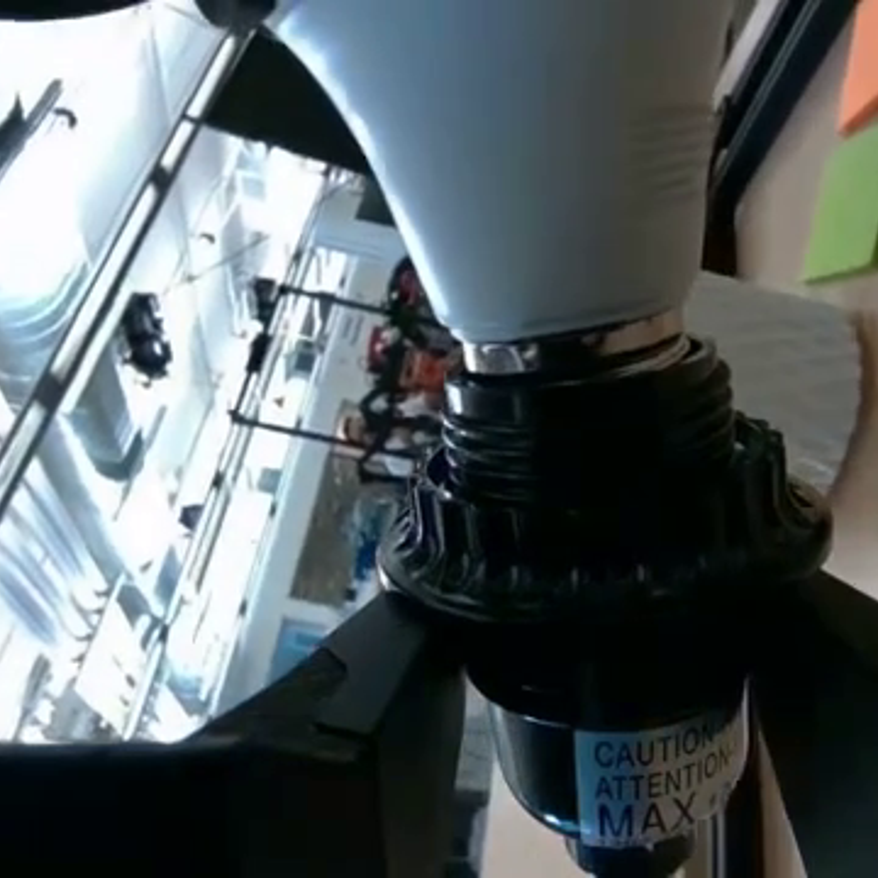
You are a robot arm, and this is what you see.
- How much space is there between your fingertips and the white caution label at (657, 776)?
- That's about 1.1 inches.
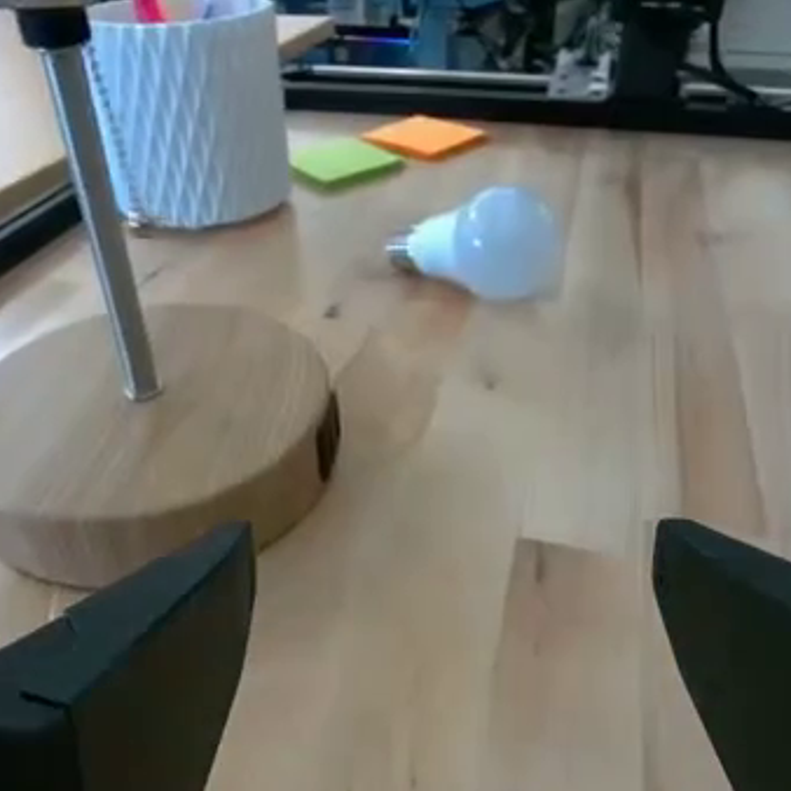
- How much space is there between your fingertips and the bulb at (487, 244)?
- That's about 12.4 inches.
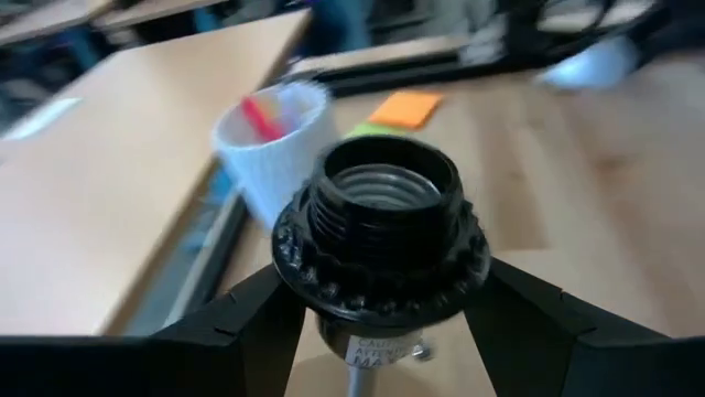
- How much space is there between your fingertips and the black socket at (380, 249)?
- That's about 1.7 inches.
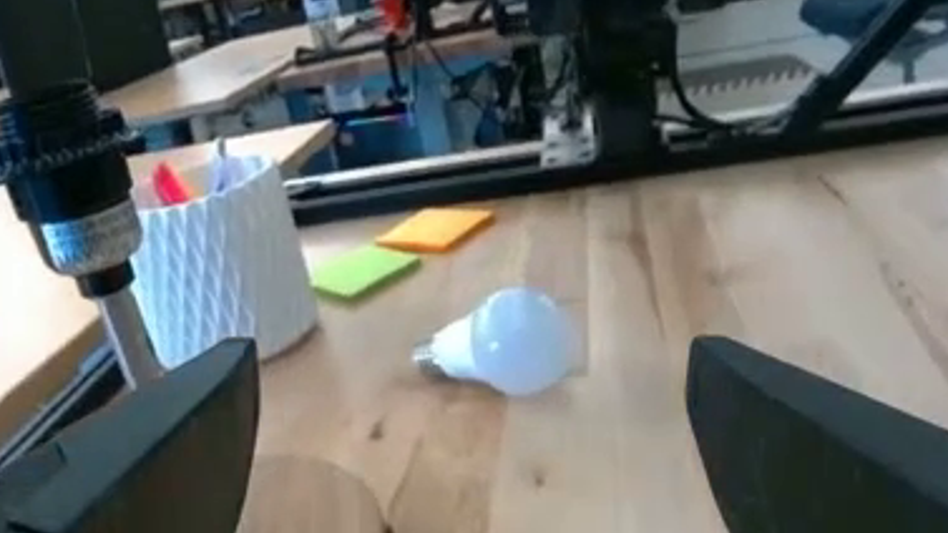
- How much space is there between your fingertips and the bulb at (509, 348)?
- That's about 13.5 inches.
